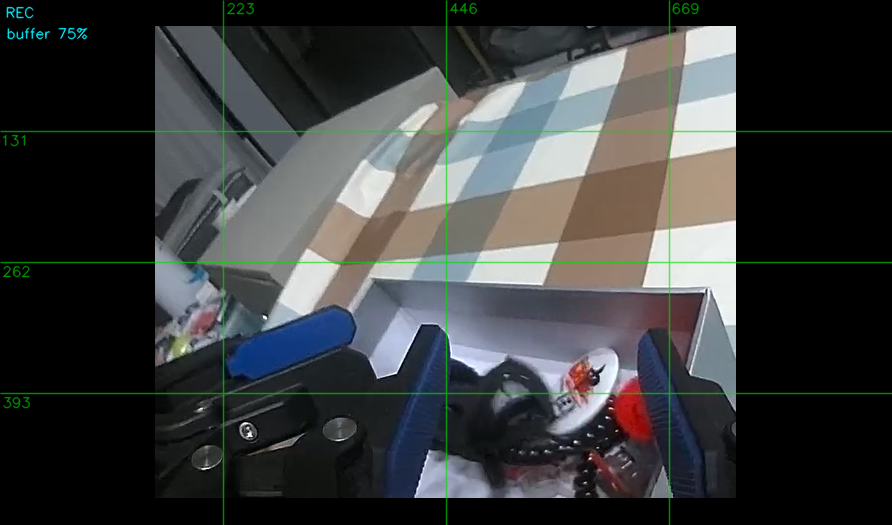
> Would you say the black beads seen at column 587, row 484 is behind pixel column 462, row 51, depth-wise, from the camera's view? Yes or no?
No
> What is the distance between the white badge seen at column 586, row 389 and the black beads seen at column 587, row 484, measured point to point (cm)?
Around 3.9 centimeters.
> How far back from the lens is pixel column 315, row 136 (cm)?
The depth is 80.2 centimeters.
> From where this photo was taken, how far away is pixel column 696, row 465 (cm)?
About 6.6 centimeters from the camera.
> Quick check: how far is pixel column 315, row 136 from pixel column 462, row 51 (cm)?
Somewhere around 141.5 centimeters.
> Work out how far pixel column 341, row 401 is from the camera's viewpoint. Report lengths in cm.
Around 12.2 centimeters.
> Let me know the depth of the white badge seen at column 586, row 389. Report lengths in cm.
I'd say 17.3 centimeters.
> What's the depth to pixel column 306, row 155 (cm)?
Approximately 72.9 centimeters.
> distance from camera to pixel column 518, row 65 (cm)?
I'd say 181.4 centimeters.
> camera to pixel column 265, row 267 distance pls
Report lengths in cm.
Looks like 46.9 centimeters.
